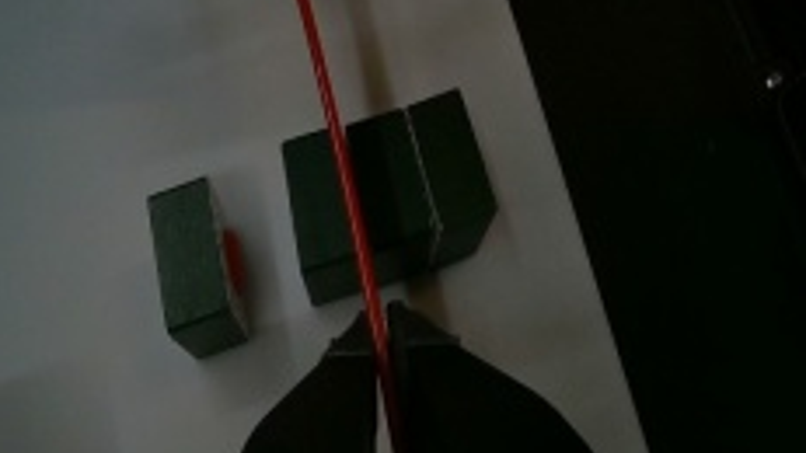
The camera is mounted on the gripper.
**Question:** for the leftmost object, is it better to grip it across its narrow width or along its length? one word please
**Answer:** width

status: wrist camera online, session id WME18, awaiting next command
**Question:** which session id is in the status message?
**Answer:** WME18

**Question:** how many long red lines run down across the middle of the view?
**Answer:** there's just one long red line.

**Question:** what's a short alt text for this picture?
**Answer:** dark green blocks beneath a gripper

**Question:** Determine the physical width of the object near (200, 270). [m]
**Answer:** ~0.022m

